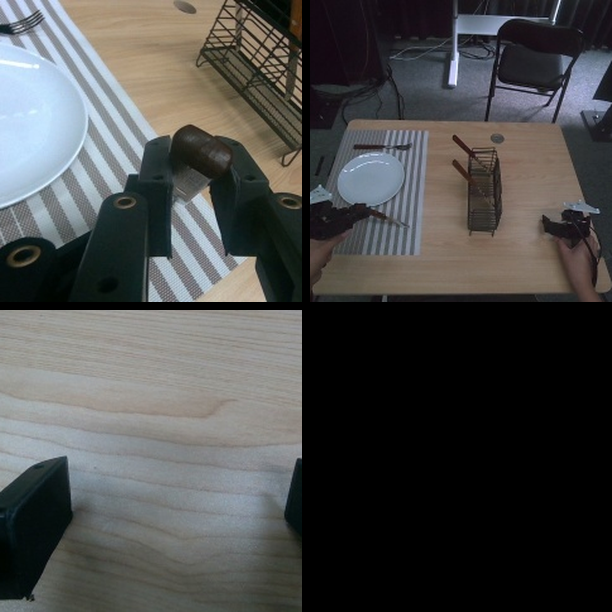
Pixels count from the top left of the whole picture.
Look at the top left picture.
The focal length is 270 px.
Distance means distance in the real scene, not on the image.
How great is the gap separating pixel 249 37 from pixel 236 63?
0.14 meters

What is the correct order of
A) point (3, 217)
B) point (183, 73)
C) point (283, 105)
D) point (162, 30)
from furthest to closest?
point (162, 30) > point (283, 105) > point (183, 73) > point (3, 217)

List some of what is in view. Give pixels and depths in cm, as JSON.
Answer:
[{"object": "rounded wooden handle", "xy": [203, 151], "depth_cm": 8.3}]

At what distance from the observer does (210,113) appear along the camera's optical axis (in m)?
0.37

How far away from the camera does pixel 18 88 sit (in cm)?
29.6

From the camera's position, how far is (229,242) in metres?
0.08

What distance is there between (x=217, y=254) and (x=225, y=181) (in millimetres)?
188

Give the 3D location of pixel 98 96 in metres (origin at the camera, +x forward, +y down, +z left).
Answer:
(0.327, -0.065, 0.061)

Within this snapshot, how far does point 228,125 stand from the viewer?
364 mm

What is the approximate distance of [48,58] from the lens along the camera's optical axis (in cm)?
34.2

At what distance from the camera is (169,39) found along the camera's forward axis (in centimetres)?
45.0

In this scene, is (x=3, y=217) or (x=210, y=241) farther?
(x=210, y=241)

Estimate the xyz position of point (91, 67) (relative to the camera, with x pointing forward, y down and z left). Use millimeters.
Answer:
(354, -107, 76)

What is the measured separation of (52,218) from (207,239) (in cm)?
14.0

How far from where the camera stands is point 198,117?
356 millimetres

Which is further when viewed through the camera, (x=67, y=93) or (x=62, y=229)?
(x=67, y=93)

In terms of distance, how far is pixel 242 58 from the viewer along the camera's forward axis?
461 mm

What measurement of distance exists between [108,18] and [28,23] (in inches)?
4.96
